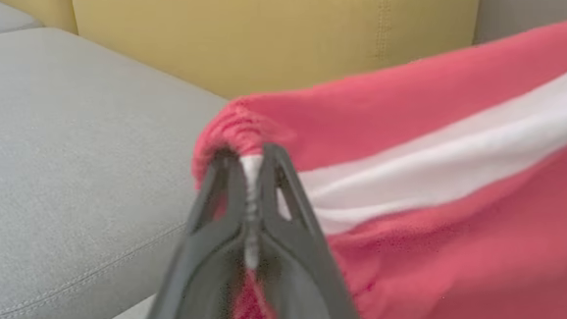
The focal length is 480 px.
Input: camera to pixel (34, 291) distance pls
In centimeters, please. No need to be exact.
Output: 49 cm, roughly.
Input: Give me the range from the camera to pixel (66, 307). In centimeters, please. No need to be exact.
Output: 50 cm or so.
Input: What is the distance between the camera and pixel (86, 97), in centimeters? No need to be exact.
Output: 84 cm, roughly.
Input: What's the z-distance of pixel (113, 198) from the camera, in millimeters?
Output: 597 mm, roughly.
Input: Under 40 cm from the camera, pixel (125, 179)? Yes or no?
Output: no
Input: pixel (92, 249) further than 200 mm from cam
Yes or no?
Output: yes
